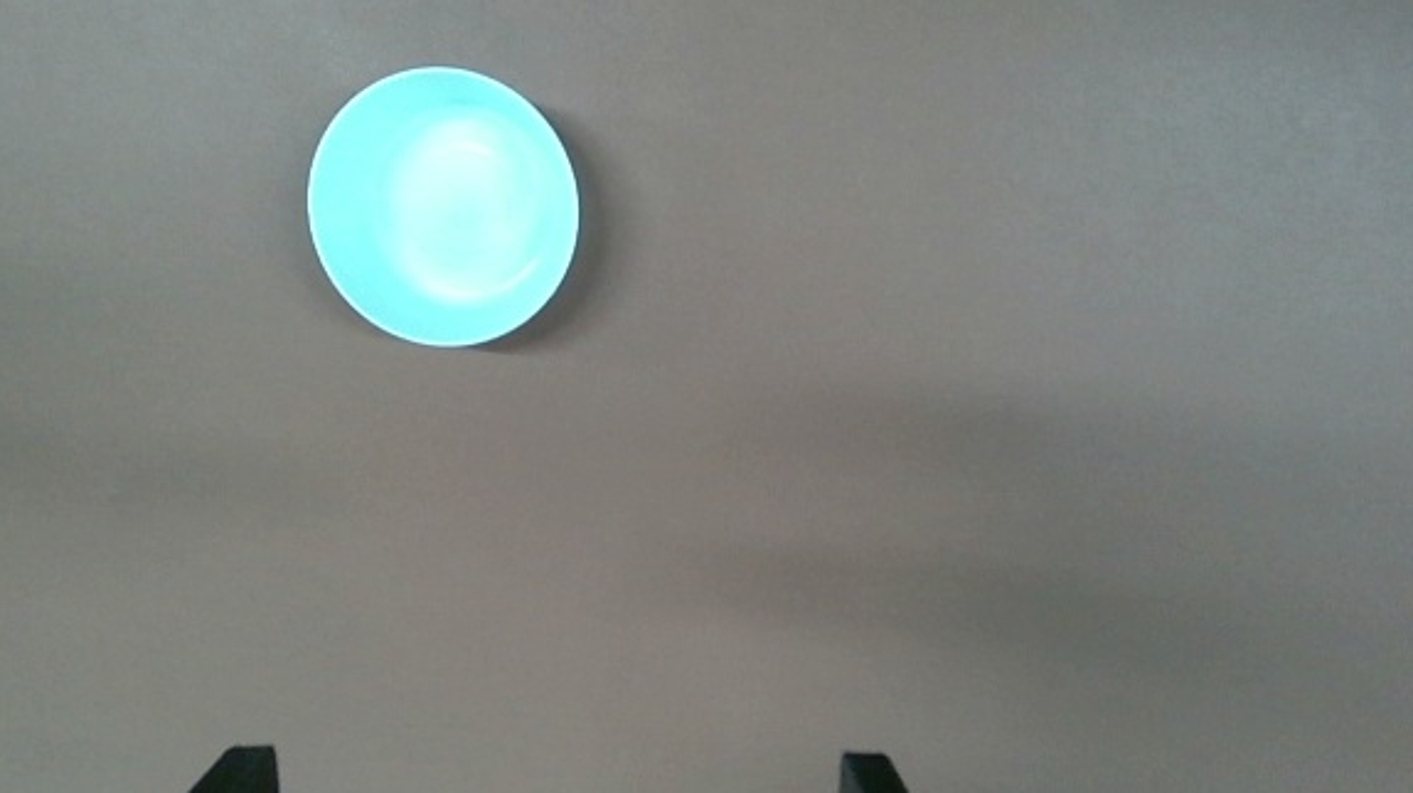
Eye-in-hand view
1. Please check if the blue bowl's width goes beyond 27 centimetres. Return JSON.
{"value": false}
